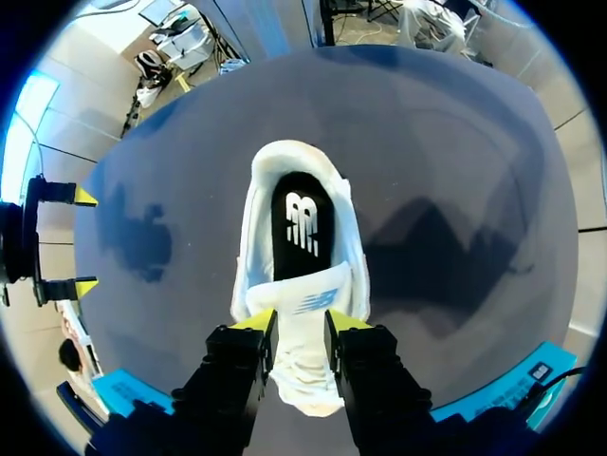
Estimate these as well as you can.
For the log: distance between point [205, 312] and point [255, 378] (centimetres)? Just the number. 22.9
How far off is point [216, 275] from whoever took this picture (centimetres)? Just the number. 24.6
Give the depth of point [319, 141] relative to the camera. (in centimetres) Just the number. 23.1
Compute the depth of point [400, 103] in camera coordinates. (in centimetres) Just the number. 21.4
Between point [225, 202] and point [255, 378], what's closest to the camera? point [255, 378]
